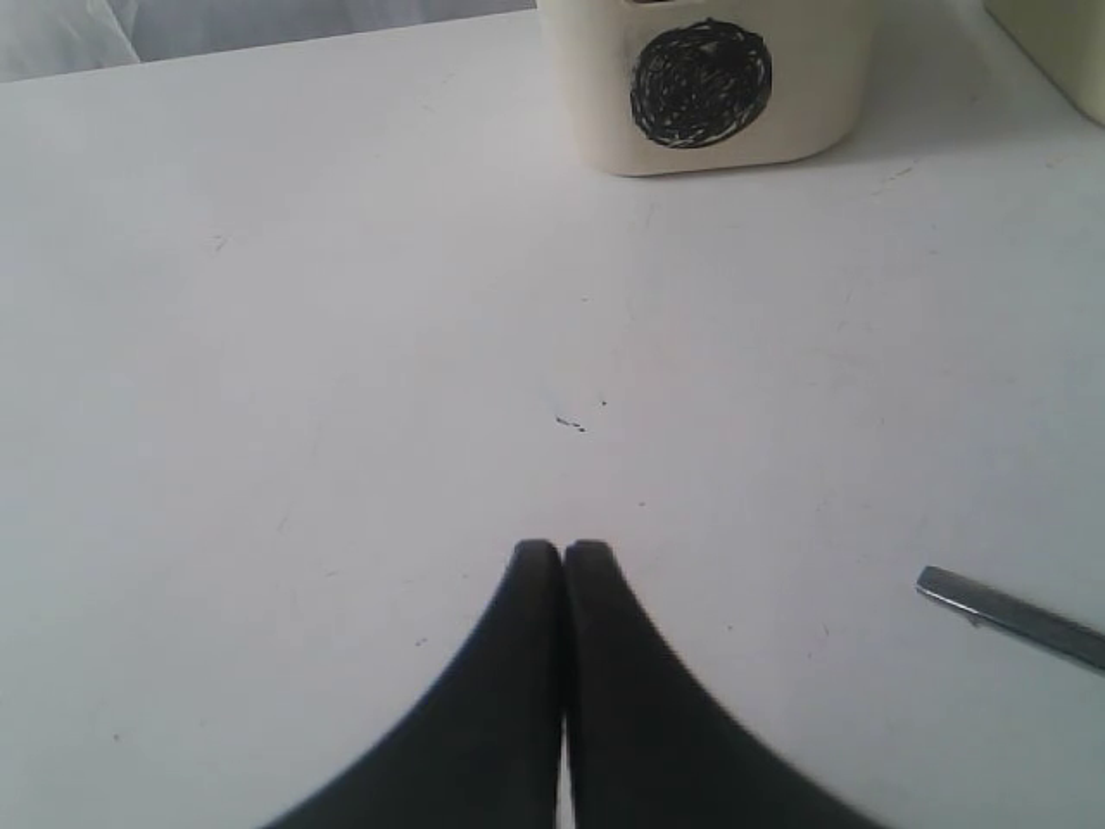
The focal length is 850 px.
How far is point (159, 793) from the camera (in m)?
0.218
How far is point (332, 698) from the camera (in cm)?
23.0
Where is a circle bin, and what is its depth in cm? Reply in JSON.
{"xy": [700, 87], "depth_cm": 35.3}
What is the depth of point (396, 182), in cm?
46.2
